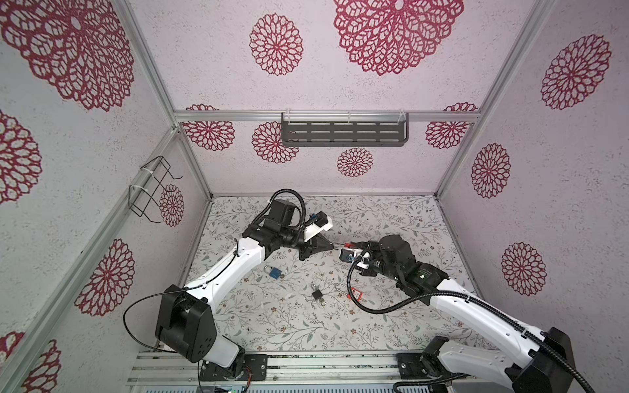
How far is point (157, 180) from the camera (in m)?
0.811
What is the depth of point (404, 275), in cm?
57.7
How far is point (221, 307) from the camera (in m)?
0.878
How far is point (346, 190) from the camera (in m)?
1.273
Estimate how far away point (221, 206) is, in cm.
118.8
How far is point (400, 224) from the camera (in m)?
1.128
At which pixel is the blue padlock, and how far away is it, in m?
(275, 273), 0.957 m
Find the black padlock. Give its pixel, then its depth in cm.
(317, 293), 90.7 cm
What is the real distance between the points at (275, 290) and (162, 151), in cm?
64.5
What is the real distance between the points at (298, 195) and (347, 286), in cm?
26.2
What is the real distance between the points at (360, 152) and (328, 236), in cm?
40.8
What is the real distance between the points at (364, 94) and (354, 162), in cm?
31.6
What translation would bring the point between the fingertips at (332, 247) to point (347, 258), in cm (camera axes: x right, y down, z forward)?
3.0, 1.7, -10.9
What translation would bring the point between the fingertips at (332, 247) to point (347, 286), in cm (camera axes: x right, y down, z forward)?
2.9, 8.5, -12.3
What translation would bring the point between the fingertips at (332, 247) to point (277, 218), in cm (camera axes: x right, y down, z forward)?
-15.2, -8.8, -11.4
